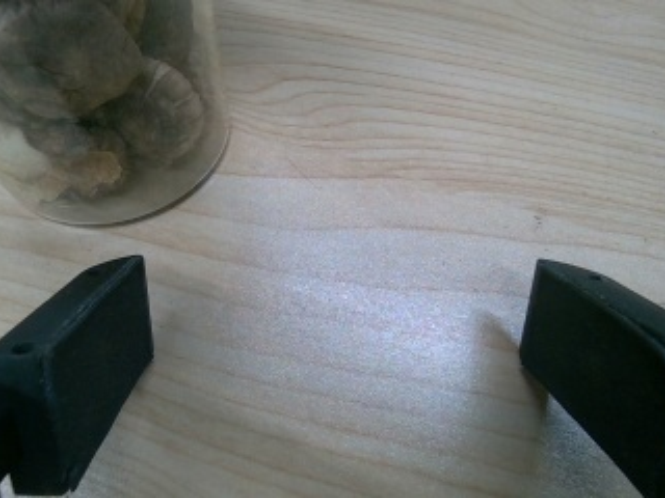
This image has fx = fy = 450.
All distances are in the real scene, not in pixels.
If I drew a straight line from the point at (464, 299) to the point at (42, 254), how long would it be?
103 mm
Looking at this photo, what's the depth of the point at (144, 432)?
88 mm
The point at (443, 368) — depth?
100 mm
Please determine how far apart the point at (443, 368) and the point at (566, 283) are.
33 mm
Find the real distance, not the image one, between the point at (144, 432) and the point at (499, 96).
134 mm
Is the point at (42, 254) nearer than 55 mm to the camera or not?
no
